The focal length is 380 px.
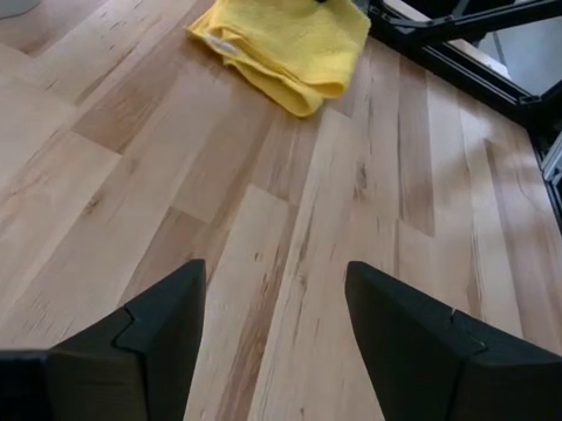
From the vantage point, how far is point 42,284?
0.622 feet

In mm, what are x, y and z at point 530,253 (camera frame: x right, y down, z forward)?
(260, 45, 417)

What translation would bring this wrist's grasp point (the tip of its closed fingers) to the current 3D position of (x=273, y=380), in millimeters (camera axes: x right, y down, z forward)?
(-5, 80, 111)

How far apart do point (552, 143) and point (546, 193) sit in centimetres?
9.6

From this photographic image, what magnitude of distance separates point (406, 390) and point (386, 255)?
250mm

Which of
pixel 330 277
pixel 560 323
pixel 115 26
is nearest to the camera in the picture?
pixel 330 277

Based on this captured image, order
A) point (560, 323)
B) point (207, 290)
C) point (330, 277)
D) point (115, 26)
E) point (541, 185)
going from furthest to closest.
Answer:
point (541, 185), point (560, 323), point (115, 26), point (330, 277), point (207, 290)

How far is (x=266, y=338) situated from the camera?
0.23 meters

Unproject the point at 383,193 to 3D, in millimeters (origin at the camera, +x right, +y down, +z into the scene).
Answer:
(94, -16, 360)

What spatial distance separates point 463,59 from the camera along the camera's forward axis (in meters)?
0.59

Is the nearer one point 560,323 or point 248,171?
point 248,171

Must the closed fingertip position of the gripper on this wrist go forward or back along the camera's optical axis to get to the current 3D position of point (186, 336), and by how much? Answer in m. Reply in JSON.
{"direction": "back", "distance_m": 0.029}

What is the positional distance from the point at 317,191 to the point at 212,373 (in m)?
0.17

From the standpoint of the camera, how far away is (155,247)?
230 millimetres

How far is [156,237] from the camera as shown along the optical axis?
0.767 ft

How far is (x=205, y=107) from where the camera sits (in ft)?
1.03

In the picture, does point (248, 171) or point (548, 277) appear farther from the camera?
point (548, 277)

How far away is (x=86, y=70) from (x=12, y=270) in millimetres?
166

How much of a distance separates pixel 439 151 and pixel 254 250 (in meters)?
0.29

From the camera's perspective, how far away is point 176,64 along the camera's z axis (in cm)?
32.6

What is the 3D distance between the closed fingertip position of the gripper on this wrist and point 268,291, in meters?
0.14

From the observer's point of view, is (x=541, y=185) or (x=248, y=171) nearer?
(x=248, y=171)

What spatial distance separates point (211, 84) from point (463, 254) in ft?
0.91

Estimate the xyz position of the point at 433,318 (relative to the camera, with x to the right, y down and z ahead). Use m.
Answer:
(0.028, 0.020, 0.072)

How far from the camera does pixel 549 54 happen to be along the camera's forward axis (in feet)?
12.31

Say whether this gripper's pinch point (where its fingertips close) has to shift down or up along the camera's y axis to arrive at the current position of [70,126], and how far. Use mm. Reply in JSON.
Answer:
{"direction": "up", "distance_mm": 77}

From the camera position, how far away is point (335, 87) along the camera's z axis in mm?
372
